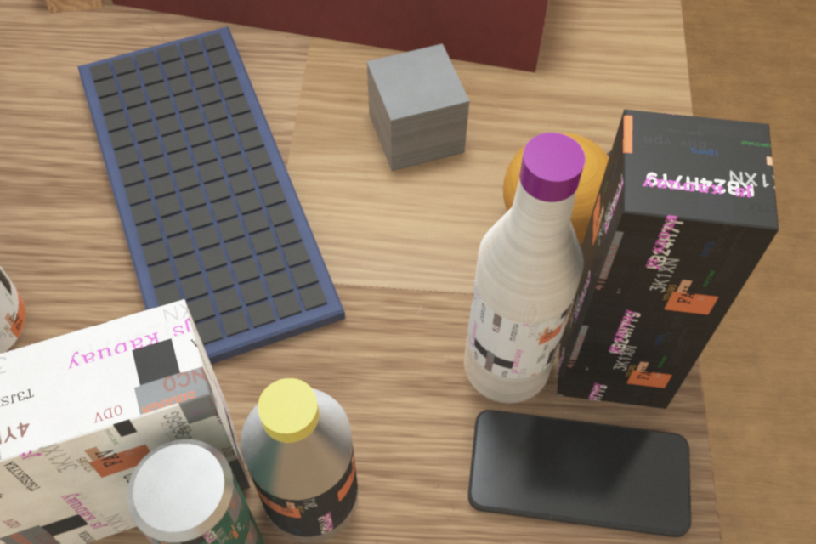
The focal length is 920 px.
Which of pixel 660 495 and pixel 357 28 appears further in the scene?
pixel 357 28

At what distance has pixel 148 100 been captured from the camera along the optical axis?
74.9cm

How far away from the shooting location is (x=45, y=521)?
52.8cm

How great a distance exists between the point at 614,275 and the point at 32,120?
1.669ft

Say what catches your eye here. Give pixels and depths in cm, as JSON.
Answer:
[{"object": "box", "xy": [665, 253], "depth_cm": 47.0}, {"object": "can", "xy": [189, 497], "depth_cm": 45.8}]

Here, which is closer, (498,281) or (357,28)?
(498,281)

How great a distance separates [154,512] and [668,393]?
335mm

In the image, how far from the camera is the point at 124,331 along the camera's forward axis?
0.488m

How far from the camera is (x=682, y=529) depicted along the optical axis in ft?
1.894

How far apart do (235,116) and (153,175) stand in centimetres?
8.3

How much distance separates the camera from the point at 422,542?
0.580 meters

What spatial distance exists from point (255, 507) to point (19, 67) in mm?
444

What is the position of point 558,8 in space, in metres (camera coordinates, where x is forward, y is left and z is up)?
(0.826, -0.134, 0.235)

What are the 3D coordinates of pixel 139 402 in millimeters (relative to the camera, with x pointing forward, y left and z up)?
(467, 136, -66)

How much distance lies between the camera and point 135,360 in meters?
0.479

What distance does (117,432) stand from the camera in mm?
468

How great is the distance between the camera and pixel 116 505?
0.545 metres
